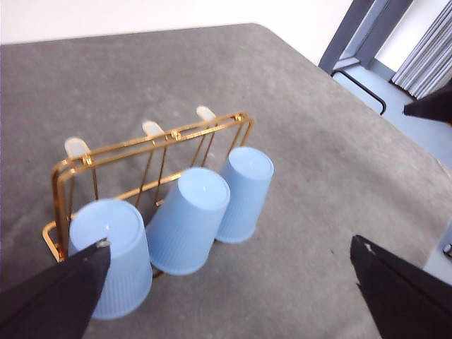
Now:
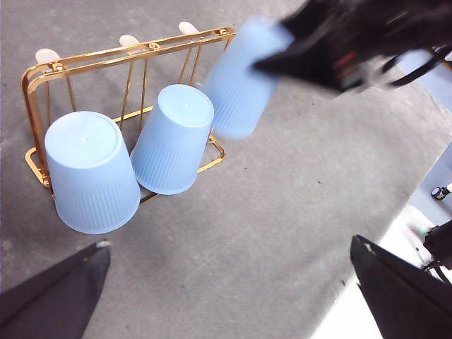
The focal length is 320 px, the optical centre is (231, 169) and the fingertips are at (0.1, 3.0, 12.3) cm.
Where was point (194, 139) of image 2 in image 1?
[210, 220]
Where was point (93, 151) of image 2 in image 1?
[116, 241]
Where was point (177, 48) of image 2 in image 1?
[197, 136]
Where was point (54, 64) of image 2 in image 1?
[84, 158]
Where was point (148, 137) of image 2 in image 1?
[166, 218]
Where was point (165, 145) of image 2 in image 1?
[182, 227]
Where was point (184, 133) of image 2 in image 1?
[201, 215]
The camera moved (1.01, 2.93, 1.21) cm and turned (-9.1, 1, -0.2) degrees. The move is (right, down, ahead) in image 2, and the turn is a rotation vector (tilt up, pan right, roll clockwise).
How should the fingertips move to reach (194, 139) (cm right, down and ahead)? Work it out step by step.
Match in image 1: (210, 220)
Lens distortion: small
With the camera's turn undone = (210, 220) rotated by (9.1, -1, 0.2) degrees = (205, 169)
Parallax in y = 169 - 139 = 30 px
Pixels from centre = 169 - 169 = 0 px
Depth = (focal length × move down - pixels from centre × move ahead) / parallax = (320 × 2.93 - 0 × 1.21) / 30 = (937.6 - 0) / 30 = 937.6 / 30 = 31.3 cm
Right of the camera = (x - centre x) × depth / focal length = (194 - 231) × 31.3 / 320 = -3.6 cm
Down from the camera = (y - centre y) × depth / focal length = (139 - 169) × 31.3 / 320 = -2.9 cm
Offset = (right, down, depth) - fingertips = (-3.6, -2.9, 31.3) - (0.1, 3.0, 12.3) = (-3.7, -5.9, 19.0) cm
Is that point where the fingertips would close? no
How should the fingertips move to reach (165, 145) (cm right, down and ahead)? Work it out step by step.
Match in image 1: (182, 227)
Lens distortion: small
With the camera's turn undone = (182, 227) rotated by (9.1, -1, 0.2) degrees = (177, 175)
Parallax in y = 175 - 145 = 30 px
Pixels from centre = 175 - 169 = 6 px
Depth = (focal length × move down - pixels from centre × move ahead) / parallax = (320 × 2.93 - 6 × 1.21) / 30 = (937.6 - 7.26) / 30 = 930.34 / 30 = 31.0 cm
Right of the camera = (x - centre x) × depth / focal length = (165 - 231) × 31.0 / 320 = -6.4 cm
Down from the camera = (y - centre y) × depth / focal length = (145 - 169) × 31.0 / 320 = -2.3 cm
Offset = (right, down, depth) - fingertips = (-6.4, -2.3, 31.0) - (0.1, 3.0, 12.3) = (-6.5, -5.3, 18.7) cm
Is that point where the fingertips would close? no
